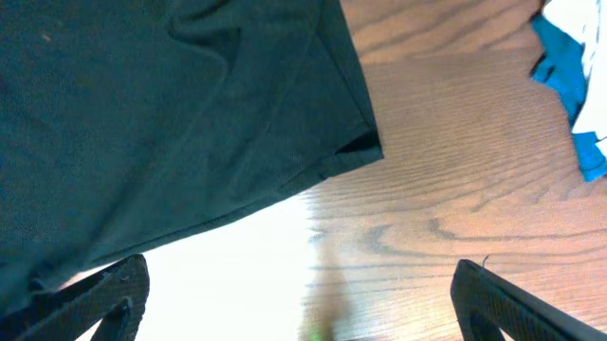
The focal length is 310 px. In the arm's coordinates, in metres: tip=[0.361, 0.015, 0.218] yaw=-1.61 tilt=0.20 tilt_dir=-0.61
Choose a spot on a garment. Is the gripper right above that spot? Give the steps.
Garment: pixel (186, 110)
Spot straight below the gripper: (278, 145)
Offset right in the image ≈ -0.087 m
Offset up in the image ≈ 0.036 m
Image right, in the arm's axes = (cos(yaw), sin(yaw)) = (cos(-1.61), sin(-1.61)) = (-0.039, -0.999)
Image up, in the arm's axes = (-sin(yaw), cos(yaw)) = (0.999, -0.039)
Move = offset right * image right + offset up * image up = -0.087 * (-0.039, -0.999) + 0.036 * (0.999, -0.039) = (0.039, 0.086) m
Target = tip + move = (0.361, 0.015) + (0.039, 0.086) = (0.400, 0.101) m
Length of the move = sqrt(0.039^2 + 0.086^2) = 0.094 m
Lined up (within 0.02 m)? 0.094 >= 0.02, so no
